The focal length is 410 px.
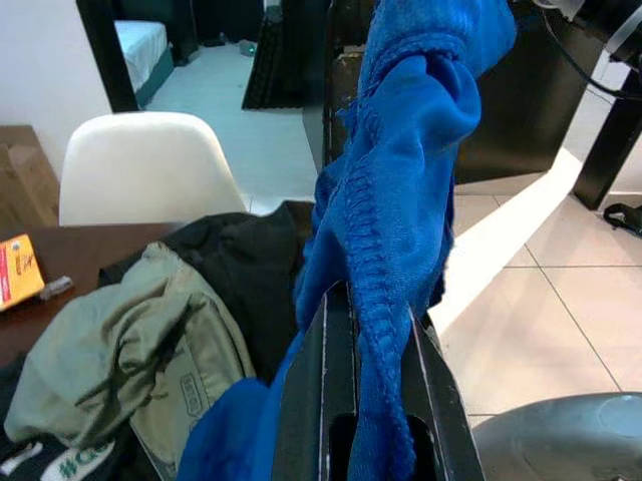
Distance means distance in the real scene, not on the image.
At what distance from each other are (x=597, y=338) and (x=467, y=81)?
1366 mm

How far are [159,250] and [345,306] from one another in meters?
0.369

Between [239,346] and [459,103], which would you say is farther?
[239,346]

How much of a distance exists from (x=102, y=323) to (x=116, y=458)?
0.370ft

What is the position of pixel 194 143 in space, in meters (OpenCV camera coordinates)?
(-0.226, -0.166, 0.703)

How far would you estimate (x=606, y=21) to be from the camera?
1.190ft

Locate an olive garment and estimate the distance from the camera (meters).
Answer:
[131,351], 0.337 meters

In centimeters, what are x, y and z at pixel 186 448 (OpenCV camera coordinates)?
(-10.7, 16.3, 31.2)

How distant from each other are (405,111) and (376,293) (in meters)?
0.052

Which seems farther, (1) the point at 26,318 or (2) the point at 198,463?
(1) the point at 26,318

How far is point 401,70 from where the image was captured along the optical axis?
0.109m

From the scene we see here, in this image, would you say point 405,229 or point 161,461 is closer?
point 405,229

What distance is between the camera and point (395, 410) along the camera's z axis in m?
0.064

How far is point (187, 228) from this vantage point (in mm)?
550

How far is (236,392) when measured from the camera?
320 millimetres

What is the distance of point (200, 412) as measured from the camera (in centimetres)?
33.7

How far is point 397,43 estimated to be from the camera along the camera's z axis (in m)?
0.116

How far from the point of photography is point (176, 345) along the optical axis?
1.173ft
